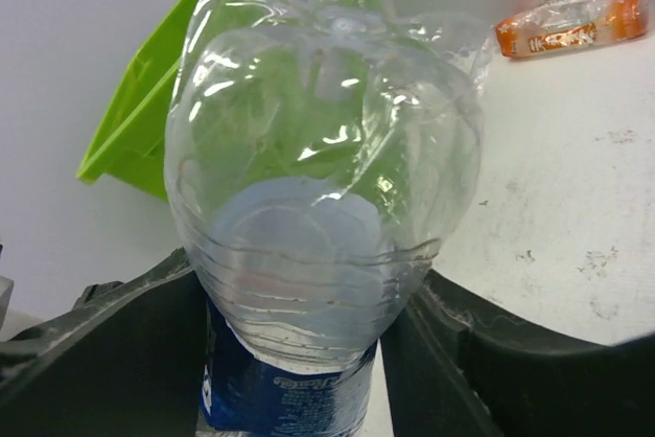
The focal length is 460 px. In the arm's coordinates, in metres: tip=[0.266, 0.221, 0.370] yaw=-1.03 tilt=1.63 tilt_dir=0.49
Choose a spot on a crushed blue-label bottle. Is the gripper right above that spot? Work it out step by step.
Crushed blue-label bottle: pixel (272, 403)
Going straight down, the gripper lands: below the picture
Gap right in the picture ≈ 0.000 m
Gap up in the picture ≈ -0.051 m (as if seen from straight overhead; perspective puts the point's pixel above the landing spot)
Picture right, in the arm's axes = (cos(yaw), sin(yaw)) = (cos(-1.03), sin(-1.03)) = (0.515, -0.857)
Picture up, in the arm's axes = (-sin(yaw), cos(yaw)) = (0.857, 0.515)
Move = gap right · picture right + gap up · picture up = 0.000 · (0.515, -0.857) + (-0.051) · (0.857, 0.515) = (-0.044, -0.026) m
Target = tip + move = (0.266, 0.221) + (-0.044, -0.026) = (0.222, 0.195) m
Distance to move = √((-0.044)² + (-0.026)²) = 0.051 m
Lined up (within 0.02 m)? 0.051 ≥ 0.02, so no
